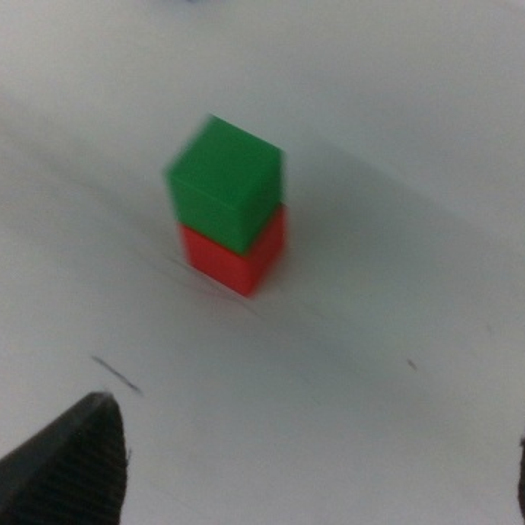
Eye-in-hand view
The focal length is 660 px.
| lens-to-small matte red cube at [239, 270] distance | 0.427 meters |
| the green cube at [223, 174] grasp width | 0.068 meters |
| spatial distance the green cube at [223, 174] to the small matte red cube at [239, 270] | 0.074 meters |
